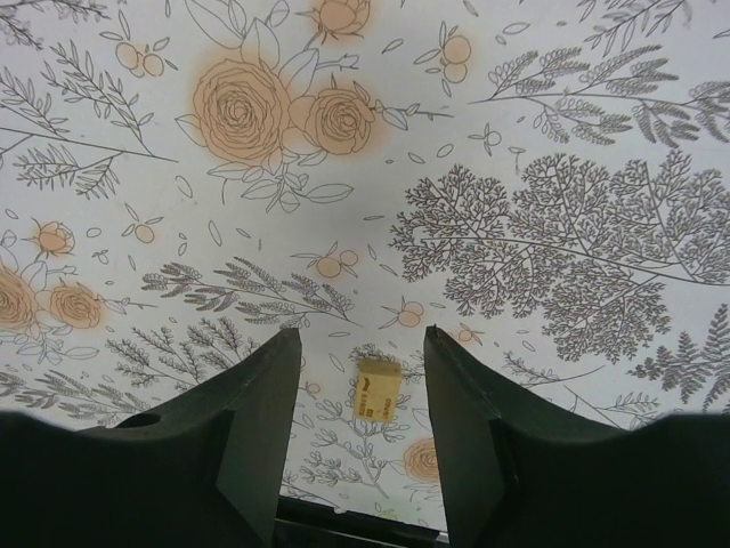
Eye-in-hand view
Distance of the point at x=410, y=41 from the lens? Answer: about 16.8 cm
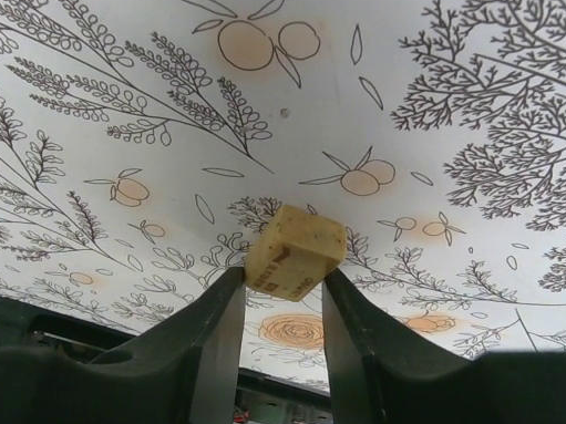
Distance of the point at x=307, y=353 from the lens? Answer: about 22.0 cm
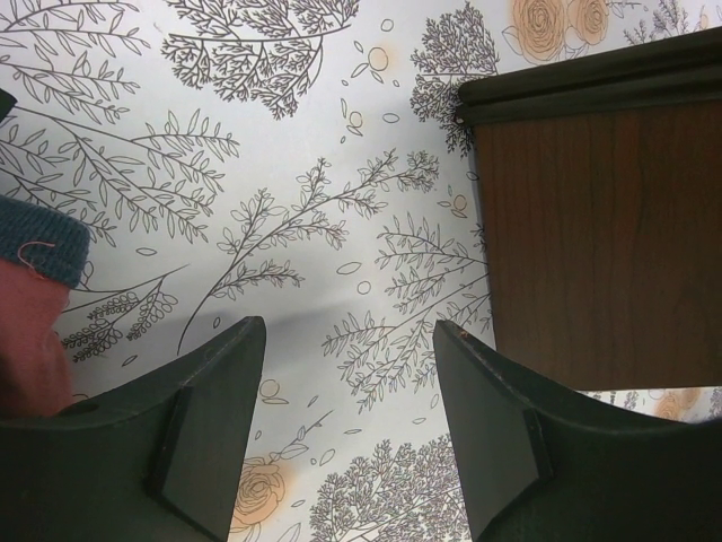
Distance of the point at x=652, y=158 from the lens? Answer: about 13.6 cm
